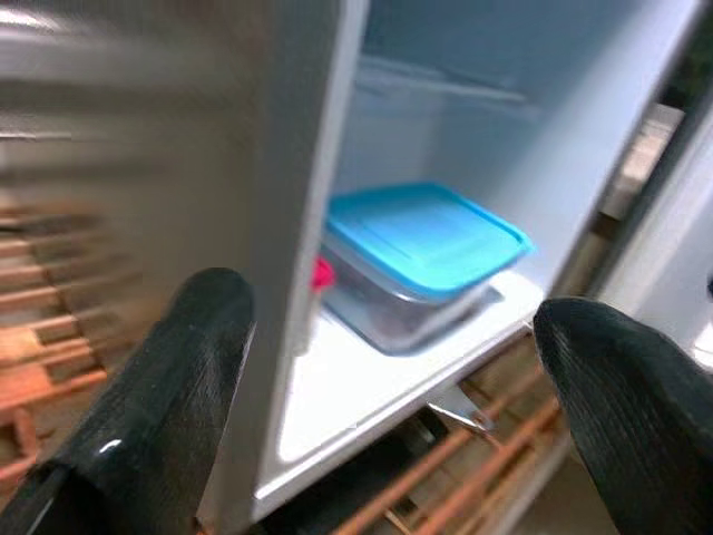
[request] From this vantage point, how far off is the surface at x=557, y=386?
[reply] Roughly 0.092 meters.
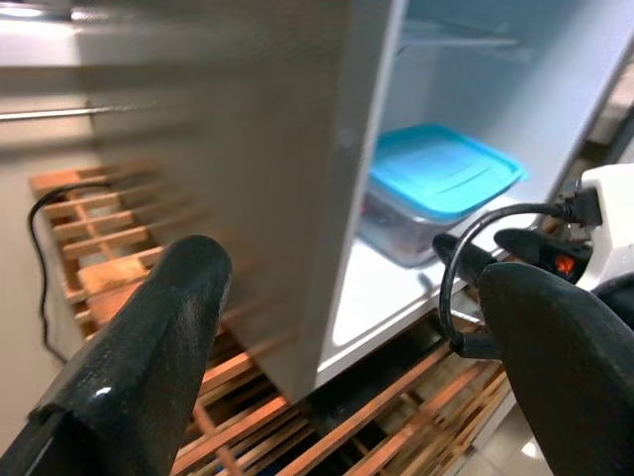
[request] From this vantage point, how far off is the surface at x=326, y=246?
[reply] Roughly 0.209 meters.
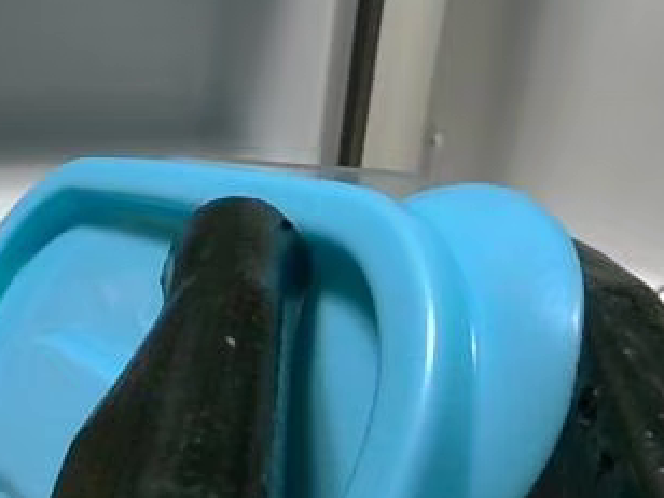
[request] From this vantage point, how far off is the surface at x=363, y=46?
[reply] Roughly 0.505 meters.
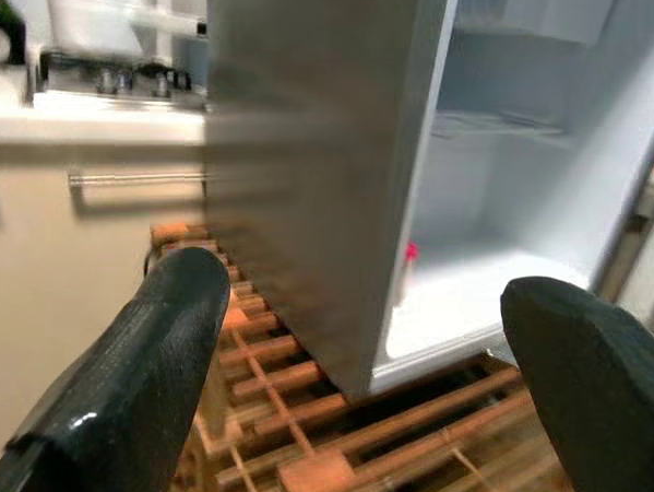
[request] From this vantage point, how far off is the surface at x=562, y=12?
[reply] Roughly 0.469 meters.
